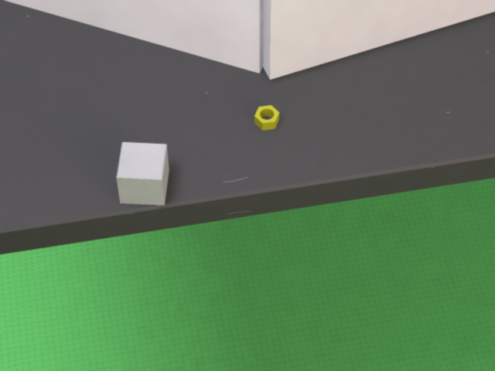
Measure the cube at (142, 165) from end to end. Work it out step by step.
Real size ~ 4.3 cm
Opposite edges: (141, 203), (144, 143)
Apparent size = sqrt((144 - 141)**2 + (203 - 143)**2) = 60 px
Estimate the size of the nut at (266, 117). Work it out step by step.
Real size ~ 1.8 cm
Opposite edges: (254, 117), (278, 117)
Apparent size = 278 - 254 = 24 px
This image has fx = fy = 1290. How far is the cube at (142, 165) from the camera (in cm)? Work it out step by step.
Depth = focal length * real size / apparent size = 1290 * 4.3 / 60 = 92.5 cm
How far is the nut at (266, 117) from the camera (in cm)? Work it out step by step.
Depth = focal length * real size / apparent size = 1290 * 1.8 / 24 = 96.8 cm
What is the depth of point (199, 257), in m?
2.003
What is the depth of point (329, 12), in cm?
94.4
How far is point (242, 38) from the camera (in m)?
0.962
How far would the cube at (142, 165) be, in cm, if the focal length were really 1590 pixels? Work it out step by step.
Depth = focal length * real size / apparent size = 1590 * 4.3 / 60 = 114.0 cm
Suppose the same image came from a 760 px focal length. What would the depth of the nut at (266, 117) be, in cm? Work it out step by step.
Depth = focal length * real size / apparent size = 760 * 1.8 / 24 = 57.0 cm
